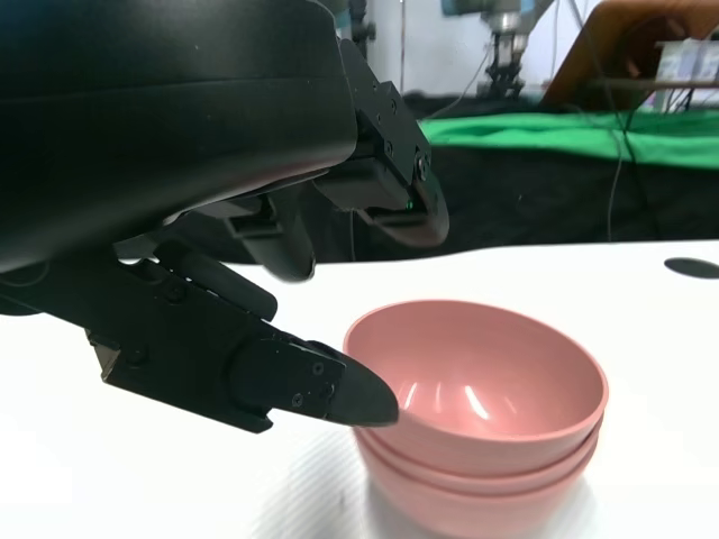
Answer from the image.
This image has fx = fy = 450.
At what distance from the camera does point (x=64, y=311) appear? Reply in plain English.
Roughly 2.9 in from the viewpoint.
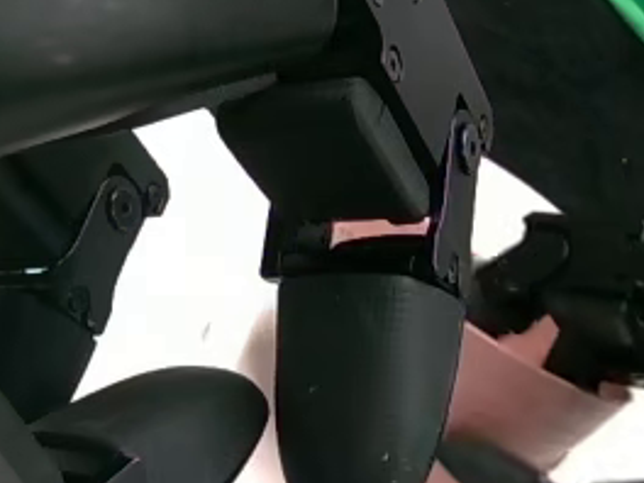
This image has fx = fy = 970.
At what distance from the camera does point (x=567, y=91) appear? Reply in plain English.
Roughly 35.9 in from the viewpoint.
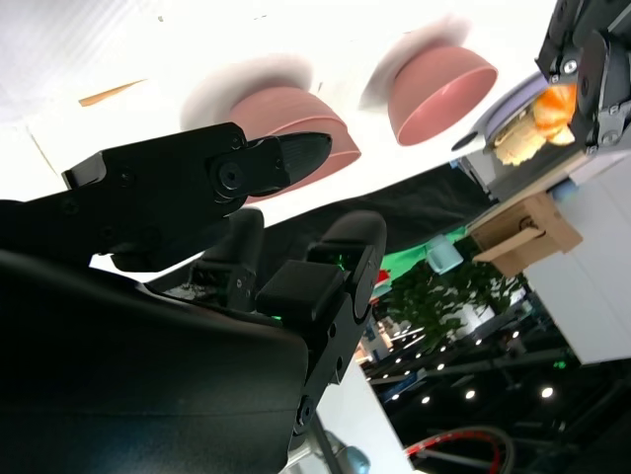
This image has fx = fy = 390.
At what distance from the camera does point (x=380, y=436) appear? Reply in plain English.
Roughly 82.7 in from the viewpoint.
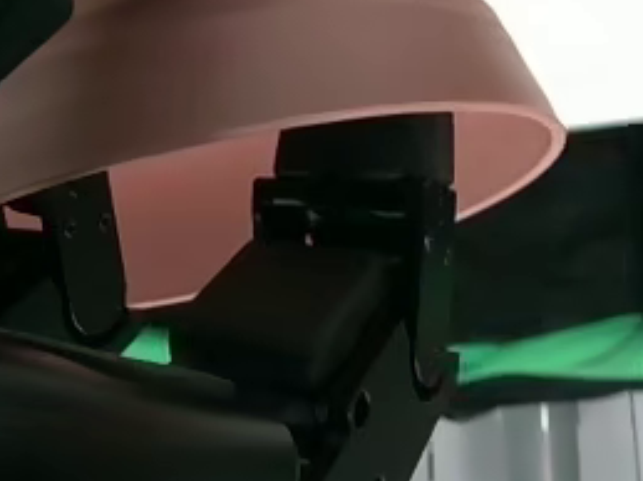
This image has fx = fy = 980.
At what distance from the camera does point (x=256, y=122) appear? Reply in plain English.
Roughly 4.4 in from the viewpoint.
